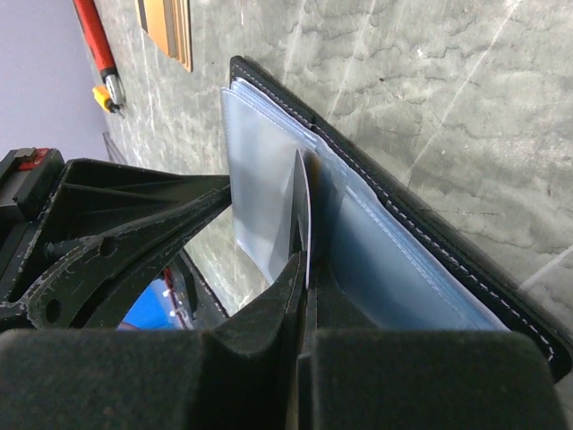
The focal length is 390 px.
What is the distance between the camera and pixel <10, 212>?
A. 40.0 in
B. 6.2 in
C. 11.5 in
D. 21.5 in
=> B.
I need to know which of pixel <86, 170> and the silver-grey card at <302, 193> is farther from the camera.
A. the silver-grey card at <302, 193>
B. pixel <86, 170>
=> B.
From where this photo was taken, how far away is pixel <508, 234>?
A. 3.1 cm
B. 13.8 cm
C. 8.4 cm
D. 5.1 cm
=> C.
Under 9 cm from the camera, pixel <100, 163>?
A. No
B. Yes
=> A.
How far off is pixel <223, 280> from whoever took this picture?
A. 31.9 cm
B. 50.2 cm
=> A.
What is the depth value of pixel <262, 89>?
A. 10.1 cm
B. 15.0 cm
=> B.
